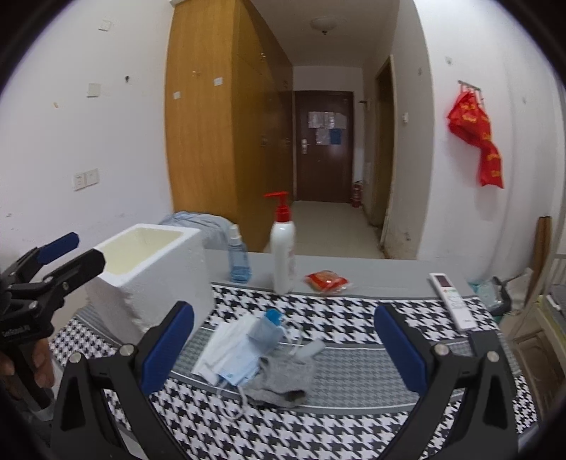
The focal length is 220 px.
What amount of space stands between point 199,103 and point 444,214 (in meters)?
1.791

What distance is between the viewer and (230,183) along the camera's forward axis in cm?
142.6

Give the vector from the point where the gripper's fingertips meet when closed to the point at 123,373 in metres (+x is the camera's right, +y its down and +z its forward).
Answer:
(-0.055, 0.008, -0.082)

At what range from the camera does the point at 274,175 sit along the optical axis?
245.5 cm

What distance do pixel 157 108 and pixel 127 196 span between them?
0.706 meters

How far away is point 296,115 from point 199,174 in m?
2.663

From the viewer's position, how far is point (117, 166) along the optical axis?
980mm

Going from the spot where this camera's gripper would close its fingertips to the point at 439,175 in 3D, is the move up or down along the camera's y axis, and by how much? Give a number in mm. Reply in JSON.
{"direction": "up", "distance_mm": 427}

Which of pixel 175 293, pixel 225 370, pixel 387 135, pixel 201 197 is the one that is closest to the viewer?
pixel 225 370

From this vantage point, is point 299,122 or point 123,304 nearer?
point 123,304

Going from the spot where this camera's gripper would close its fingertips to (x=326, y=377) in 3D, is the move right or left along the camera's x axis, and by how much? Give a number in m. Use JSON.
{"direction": "right", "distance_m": 0.058}

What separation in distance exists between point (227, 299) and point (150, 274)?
20.8 centimetres

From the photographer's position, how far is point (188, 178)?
4.822ft

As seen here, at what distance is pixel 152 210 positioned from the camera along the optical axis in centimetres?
136.5

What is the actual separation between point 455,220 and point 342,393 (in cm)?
139.0

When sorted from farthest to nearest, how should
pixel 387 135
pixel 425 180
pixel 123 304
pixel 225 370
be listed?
pixel 387 135, pixel 425 180, pixel 225 370, pixel 123 304

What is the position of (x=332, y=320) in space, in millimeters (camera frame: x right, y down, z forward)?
(86, 139, 357)

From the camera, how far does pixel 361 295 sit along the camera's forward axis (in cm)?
41.0

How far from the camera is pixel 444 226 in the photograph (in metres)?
1.121

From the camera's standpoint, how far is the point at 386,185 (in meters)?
2.470

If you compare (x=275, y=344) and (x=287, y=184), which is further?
(x=287, y=184)

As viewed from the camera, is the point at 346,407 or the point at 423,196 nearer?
the point at 346,407

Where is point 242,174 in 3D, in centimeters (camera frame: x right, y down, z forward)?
(-29.9, -48.9, 152.4)

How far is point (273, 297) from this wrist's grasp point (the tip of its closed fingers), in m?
0.302

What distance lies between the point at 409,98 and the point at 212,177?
5.302 ft

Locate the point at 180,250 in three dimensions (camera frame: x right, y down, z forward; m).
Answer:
(-0.146, 0.014, 0.285)

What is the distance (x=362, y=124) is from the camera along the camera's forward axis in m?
3.138
